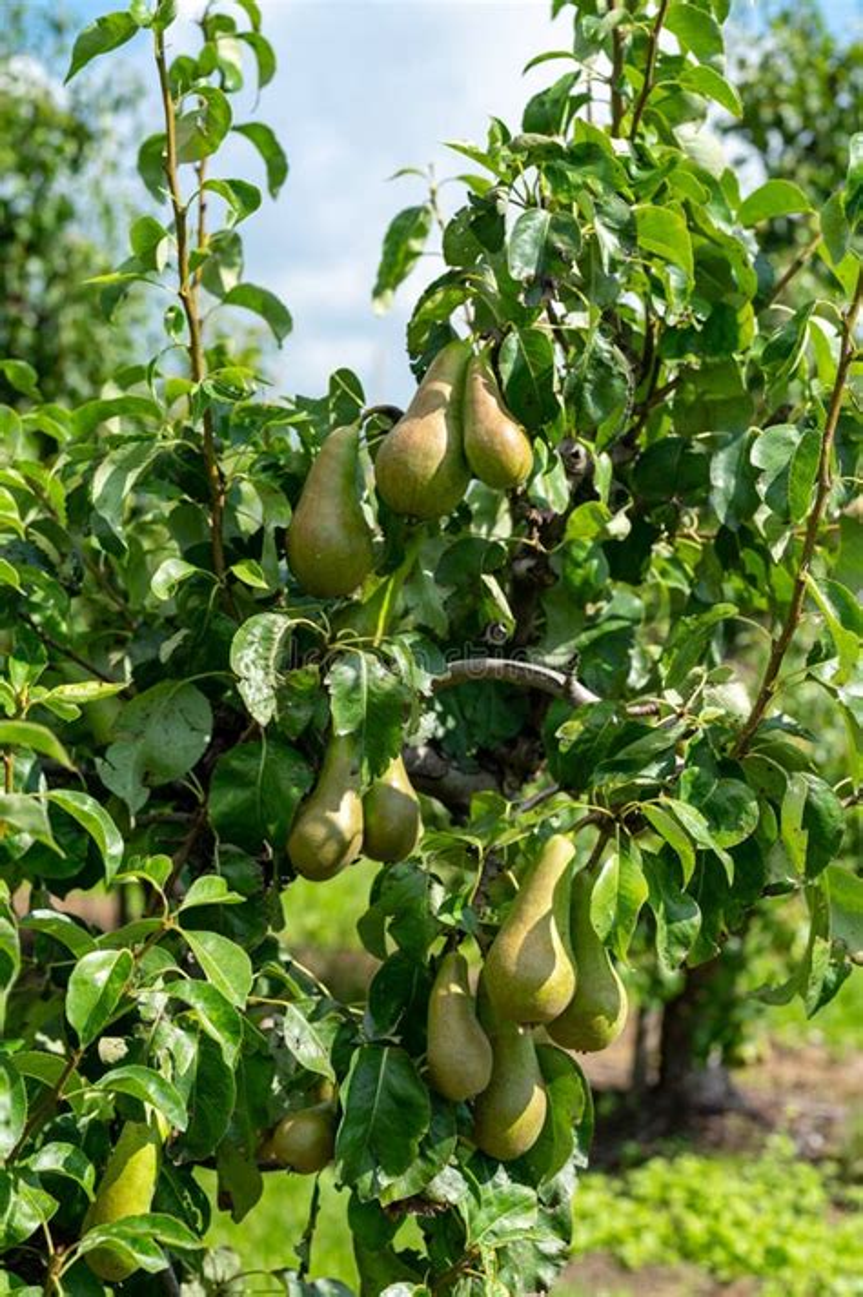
[request] does the camera sit more than 77 cm from the green pear at column 536, row 942
Answer yes or no.
[reply] yes
[request] does the camera sit more than 80 cm from the green leaf at column 379, row 1119
Answer yes or no.
[reply] yes
[request] does the camera sit more than 400 cm from the tree branch at column 193, row 308
Answer yes or no.
[reply] no
[request] does the camera sit more than 70 cm from the pear at column 594, row 984
Answer yes or no.
[reply] yes
[request] does the camera sit more than 400 cm from point column 465, row 636
Answer yes or no.
[reply] no
